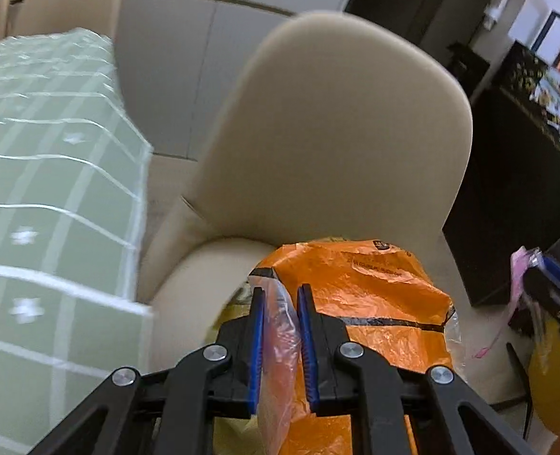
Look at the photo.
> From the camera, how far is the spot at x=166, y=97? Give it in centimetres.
105 centimetres
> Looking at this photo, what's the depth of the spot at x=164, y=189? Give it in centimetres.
119 centimetres
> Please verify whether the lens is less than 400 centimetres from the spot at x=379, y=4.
yes
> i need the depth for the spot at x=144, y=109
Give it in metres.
1.08 metres
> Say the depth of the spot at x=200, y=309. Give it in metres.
0.47 metres
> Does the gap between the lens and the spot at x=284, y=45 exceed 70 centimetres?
no
